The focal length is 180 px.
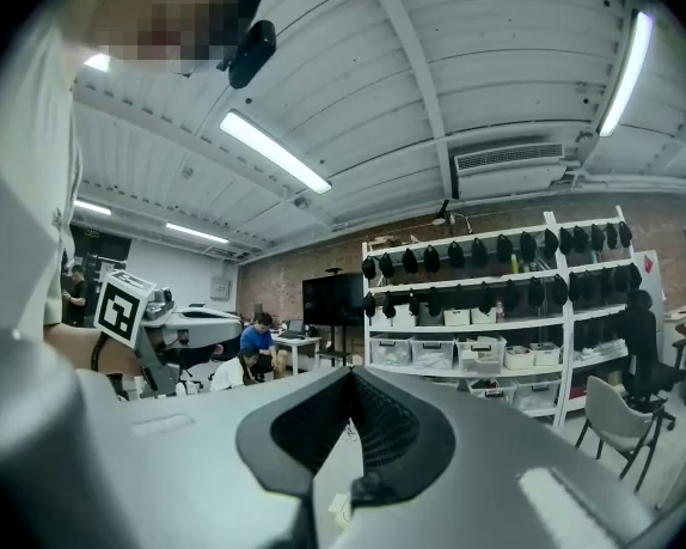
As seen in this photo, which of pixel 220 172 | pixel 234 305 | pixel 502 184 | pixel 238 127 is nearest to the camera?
pixel 238 127

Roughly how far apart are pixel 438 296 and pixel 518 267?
872 mm

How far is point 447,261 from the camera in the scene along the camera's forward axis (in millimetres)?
2017

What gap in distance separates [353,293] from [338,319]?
417 mm

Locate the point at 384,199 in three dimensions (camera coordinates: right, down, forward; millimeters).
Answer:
(617, -1146, 2586)

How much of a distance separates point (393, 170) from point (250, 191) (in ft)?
6.642

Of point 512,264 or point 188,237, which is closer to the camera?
point 512,264

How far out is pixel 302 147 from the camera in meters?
1.652

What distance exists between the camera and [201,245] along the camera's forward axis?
4223 mm

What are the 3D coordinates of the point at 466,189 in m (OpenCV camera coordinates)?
(1.389, -0.975, 1.691)

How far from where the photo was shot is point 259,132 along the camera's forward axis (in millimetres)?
1073

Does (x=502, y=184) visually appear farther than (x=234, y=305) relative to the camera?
No

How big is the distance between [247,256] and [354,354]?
423.1cm

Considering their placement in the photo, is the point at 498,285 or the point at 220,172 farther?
the point at 220,172

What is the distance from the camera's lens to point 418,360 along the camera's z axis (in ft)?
5.005

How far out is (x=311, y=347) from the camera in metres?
3.035

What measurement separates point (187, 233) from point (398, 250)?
178.03 inches

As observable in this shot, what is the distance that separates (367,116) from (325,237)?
6.767 feet

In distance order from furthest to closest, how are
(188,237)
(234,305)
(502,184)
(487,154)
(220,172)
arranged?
(234,305) > (188,237) > (220,172) > (502,184) > (487,154)

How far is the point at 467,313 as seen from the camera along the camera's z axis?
4.450ft

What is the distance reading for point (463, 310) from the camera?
4.545 feet

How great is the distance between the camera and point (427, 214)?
2271 mm

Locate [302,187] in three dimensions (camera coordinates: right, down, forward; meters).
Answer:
(-0.554, -1.197, 2.328)
